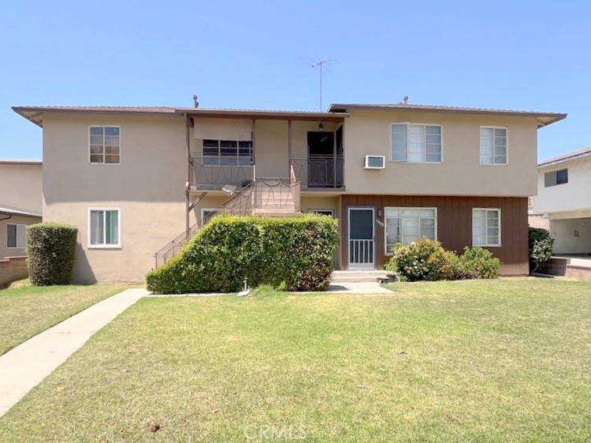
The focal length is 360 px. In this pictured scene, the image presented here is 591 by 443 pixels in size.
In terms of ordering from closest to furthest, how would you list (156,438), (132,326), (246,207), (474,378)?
(156,438)
(474,378)
(132,326)
(246,207)

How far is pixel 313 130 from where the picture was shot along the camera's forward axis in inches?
585

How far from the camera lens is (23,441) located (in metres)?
2.91

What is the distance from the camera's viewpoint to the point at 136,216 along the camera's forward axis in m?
13.4

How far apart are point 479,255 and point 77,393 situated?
14.0 m

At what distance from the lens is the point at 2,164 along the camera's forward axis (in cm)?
1827

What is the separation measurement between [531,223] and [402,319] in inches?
941

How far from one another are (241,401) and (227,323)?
10.3ft

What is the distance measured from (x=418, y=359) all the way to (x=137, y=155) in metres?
12.3

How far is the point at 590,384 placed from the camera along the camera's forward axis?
411cm

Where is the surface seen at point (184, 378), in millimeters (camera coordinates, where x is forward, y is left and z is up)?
(4181, 1304, -1849)

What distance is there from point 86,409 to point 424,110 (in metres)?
13.9

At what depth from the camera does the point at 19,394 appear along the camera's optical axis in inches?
151

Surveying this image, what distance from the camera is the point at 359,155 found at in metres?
13.8

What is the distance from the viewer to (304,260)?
10.5 meters

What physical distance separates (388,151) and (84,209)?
11.8 m

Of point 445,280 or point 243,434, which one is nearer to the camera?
point 243,434

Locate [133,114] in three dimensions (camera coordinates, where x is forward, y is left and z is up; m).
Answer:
(13.27, 6.10, 4.02)

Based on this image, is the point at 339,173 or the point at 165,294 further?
the point at 339,173

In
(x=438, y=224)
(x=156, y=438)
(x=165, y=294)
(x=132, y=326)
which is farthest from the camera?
(x=438, y=224)

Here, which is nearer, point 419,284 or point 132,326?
point 132,326

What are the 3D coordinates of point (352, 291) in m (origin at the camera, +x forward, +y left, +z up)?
(10.62, -1.67, -2.04)

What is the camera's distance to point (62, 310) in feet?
26.2
